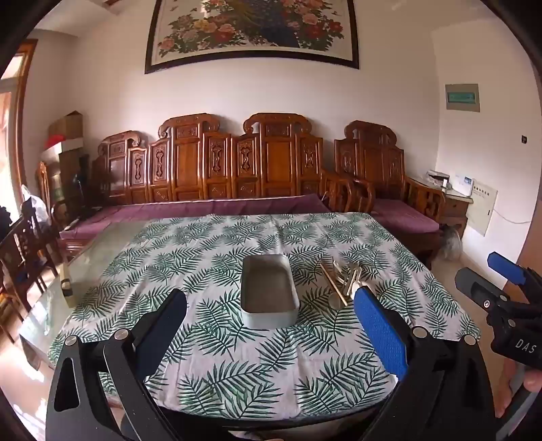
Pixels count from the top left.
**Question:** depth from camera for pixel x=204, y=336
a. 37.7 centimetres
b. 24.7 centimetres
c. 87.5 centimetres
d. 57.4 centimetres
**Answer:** a.

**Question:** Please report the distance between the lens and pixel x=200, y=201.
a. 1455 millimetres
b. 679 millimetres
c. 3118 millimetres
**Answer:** a.

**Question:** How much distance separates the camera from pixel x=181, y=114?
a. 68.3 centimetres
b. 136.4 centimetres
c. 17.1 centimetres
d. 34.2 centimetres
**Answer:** b.

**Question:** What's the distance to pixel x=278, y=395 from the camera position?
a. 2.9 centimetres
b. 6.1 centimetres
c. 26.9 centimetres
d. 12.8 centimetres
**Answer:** c.

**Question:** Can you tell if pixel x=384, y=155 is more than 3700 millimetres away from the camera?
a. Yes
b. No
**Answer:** b.

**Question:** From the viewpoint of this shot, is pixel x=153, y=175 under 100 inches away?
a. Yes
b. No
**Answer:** a.

